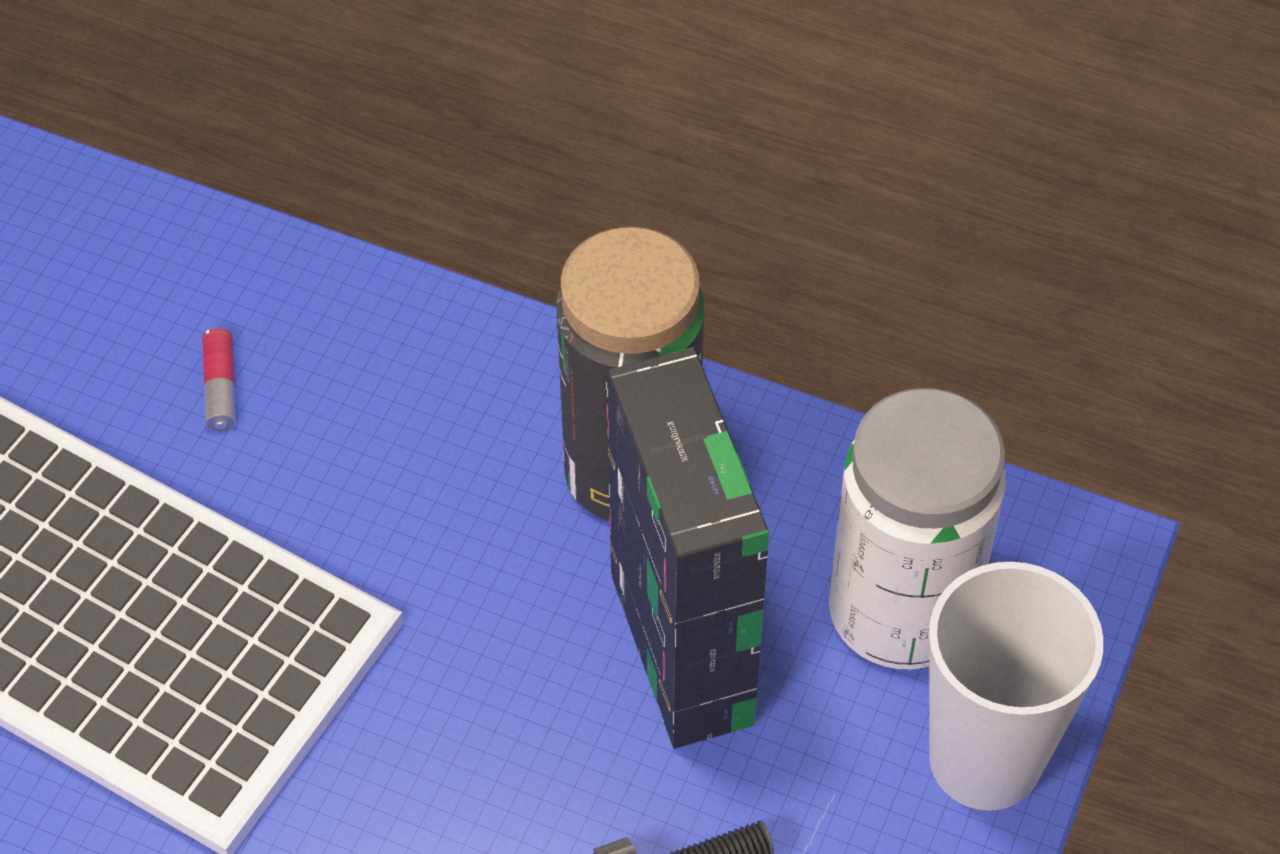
Query: distance camera the battery located at (x=218, y=380)
A) 1.167 m
B) 2.436 m
Result: A
Query: i need the depth for the surface at (x=588, y=701)
A) 1.741 m
B) 1.091 m
Result: B
Query: Could you work out the distance between the battery located at (x=218, y=380) and the jar located at (x=912, y=519)?
A) 0.352 m
B) 0.166 m
Result: A
Query: I want to know how far the surface at (x=1266, y=6) is from the camera.
A) 1.416 m
B) 2.225 m
Result: B
Query: So how far away from us is the jar located at (x=912, y=519) in this picture?
A) 8.421 m
B) 4.135 m
C) 2.030 m
D) 0.997 m
Result: D
